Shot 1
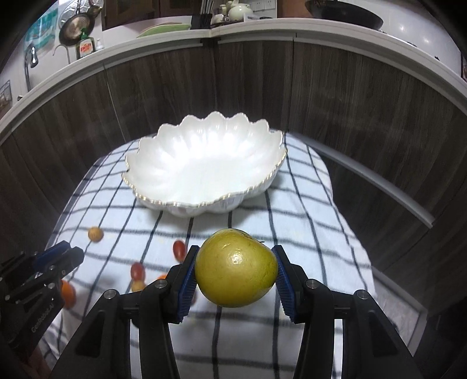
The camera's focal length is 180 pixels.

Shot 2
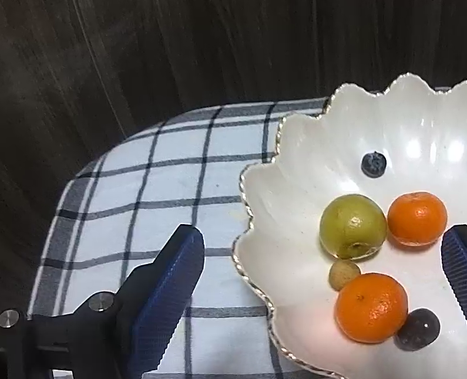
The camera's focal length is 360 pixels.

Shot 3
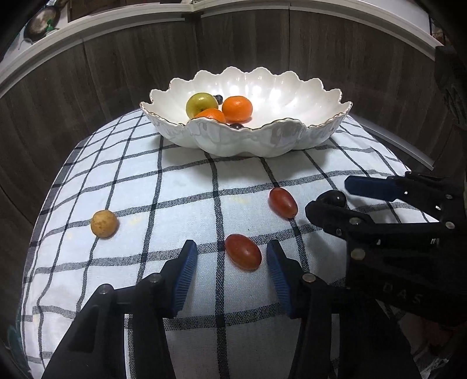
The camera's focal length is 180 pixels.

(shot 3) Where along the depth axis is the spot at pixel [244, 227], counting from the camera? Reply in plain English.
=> The camera is separated from the spot at pixel [244, 227] by 14.3 cm.
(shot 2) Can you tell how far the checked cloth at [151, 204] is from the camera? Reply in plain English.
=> The photo places the checked cloth at [151, 204] at a depth of 34.3 cm.
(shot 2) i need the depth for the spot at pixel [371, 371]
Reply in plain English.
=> The spot at pixel [371, 371] sits 18.9 cm from the camera.
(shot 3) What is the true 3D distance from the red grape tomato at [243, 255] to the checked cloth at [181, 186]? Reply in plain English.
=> Measured point to point, the red grape tomato at [243, 255] and the checked cloth at [181, 186] are 10.1 cm apart.
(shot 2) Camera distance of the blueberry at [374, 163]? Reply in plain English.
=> Judging by eye, the blueberry at [374, 163] is 29.7 cm from the camera.
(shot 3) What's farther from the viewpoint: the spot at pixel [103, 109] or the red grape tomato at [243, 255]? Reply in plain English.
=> Of the two, the spot at pixel [103, 109] and the red grape tomato at [243, 255], the farther is the spot at pixel [103, 109].
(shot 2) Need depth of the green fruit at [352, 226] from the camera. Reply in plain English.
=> The green fruit at [352, 226] lies at roughly 23.2 cm from the camera.
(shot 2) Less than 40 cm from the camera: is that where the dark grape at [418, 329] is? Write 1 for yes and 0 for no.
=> 1
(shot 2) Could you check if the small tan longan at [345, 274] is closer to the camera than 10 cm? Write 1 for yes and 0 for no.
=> 0
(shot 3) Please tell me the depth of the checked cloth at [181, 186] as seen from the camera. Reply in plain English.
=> Seen from the camera, the checked cloth at [181, 186] lies at a depth of 17.9 cm.
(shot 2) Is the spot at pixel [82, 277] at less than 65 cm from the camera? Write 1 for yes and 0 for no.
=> 1
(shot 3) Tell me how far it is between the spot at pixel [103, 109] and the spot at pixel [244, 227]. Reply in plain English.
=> As the crow flies, the spot at pixel [103, 109] to the spot at pixel [244, 227] is 54.5 cm.
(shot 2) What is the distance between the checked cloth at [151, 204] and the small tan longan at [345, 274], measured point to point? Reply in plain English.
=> The distance from the checked cloth at [151, 204] to the small tan longan at [345, 274] is 19.3 cm.
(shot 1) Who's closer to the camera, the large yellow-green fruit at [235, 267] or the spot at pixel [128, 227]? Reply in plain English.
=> Between the large yellow-green fruit at [235, 267] and the spot at pixel [128, 227], the one more in the foreground is the large yellow-green fruit at [235, 267].
